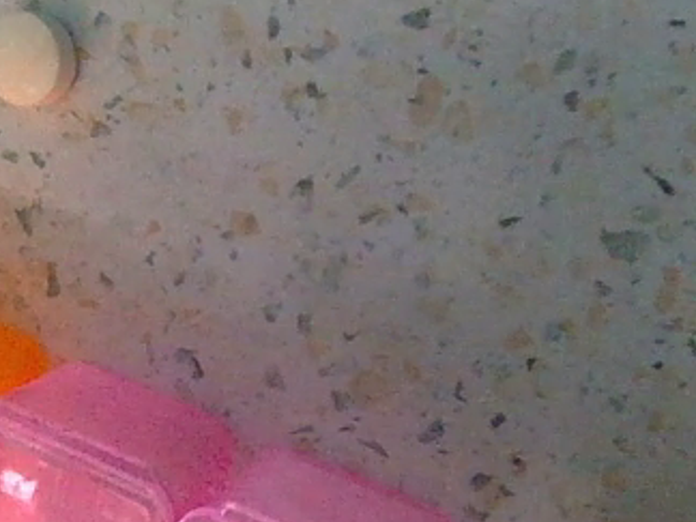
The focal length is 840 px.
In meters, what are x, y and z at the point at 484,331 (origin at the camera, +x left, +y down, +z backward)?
(-0.015, 0.008, -0.096)

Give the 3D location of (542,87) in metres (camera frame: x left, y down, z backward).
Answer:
(-0.020, -0.018, -0.090)

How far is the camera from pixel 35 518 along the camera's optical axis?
0.289 feet

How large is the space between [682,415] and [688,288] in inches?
0.55

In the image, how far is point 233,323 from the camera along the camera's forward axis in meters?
0.10

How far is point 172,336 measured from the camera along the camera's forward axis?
106mm

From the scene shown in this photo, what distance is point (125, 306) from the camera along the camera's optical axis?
10.7cm

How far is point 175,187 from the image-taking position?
0.10 meters

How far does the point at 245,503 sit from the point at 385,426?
2.2cm

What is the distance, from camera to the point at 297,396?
103 mm

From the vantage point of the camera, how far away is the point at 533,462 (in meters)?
0.10

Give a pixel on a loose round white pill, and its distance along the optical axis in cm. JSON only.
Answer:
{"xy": [29, 59], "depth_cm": 9.9}

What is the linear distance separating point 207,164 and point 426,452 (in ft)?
0.14

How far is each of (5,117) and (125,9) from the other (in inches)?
0.87

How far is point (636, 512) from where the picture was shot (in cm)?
9.5
